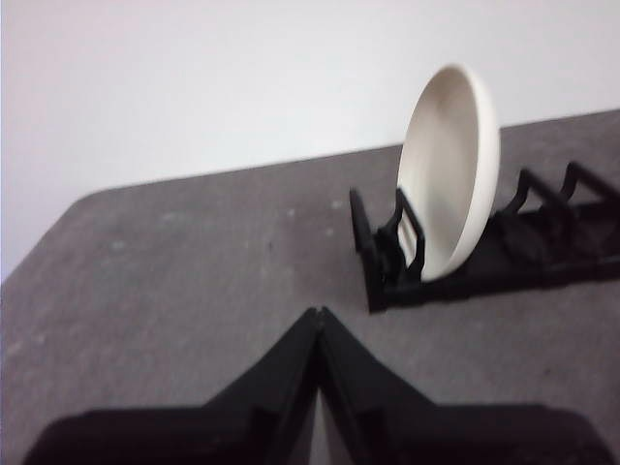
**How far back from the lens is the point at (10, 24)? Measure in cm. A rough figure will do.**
Depth: 67 centimetres.

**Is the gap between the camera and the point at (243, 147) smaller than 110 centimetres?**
Yes

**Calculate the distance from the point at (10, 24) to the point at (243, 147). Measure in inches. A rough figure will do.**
Somewhere around 16 inches.

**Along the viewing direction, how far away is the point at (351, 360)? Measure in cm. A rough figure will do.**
About 9 centimetres.

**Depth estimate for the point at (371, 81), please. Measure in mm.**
Close to 741 millimetres.

